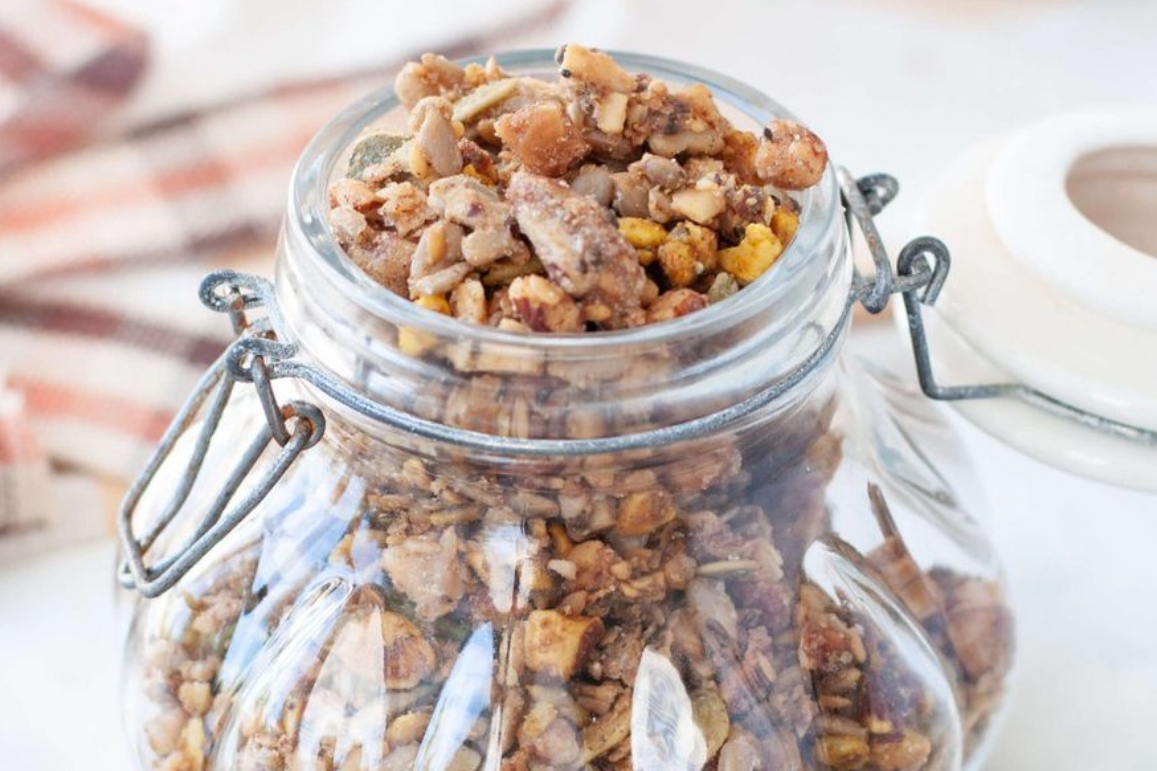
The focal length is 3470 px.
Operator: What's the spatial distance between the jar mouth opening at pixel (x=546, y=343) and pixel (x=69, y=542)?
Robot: The distance separating the jar mouth opening at pixel (x=546, y=343) and pixel (x=69, y=542) is roughly 14.6 centimetres.
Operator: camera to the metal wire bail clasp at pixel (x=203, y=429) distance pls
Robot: Judging by eye, the metal wire bail clasp at pixel (x=203, y=429) is 41.4 centimetres from the camera.
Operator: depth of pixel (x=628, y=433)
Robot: From where the picture was taken, pixel (x=628, y=433) is about 38.0 centimetres away.
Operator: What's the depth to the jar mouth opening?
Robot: The jar mouth opening is at a depth of 37.4 centimetres.
